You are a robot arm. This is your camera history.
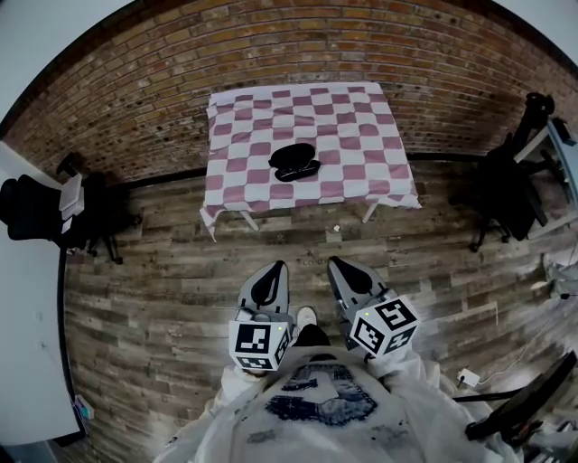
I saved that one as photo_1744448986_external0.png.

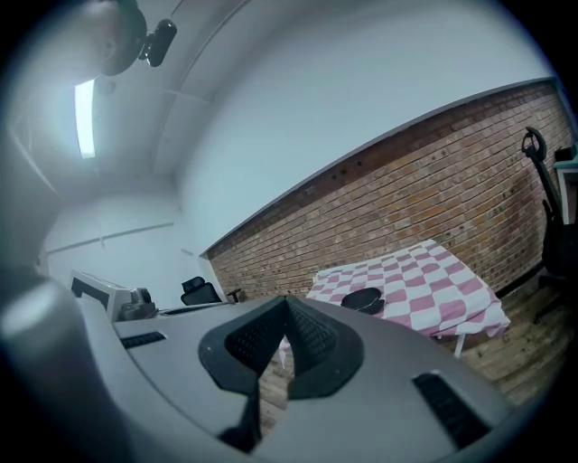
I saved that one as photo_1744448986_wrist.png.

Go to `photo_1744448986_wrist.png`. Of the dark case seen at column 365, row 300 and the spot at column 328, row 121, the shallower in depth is the dark case seen at column 365, row 300.
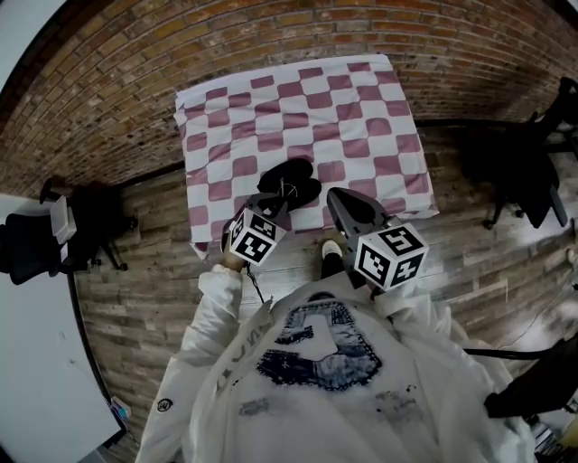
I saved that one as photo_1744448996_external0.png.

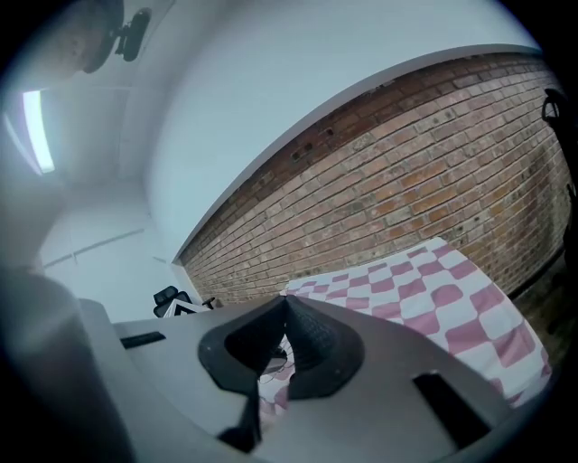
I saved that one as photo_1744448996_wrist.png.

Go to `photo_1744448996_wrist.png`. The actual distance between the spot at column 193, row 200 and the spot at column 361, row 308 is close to 120.6 cm.
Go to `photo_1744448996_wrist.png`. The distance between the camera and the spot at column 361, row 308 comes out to 36.6 cm.
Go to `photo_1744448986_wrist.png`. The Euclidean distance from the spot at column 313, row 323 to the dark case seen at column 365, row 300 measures 53.6 cm.
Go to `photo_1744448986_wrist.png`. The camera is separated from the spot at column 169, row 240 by 189.9 cm.
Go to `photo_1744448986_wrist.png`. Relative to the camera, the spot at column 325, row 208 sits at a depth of 96.3 cm.
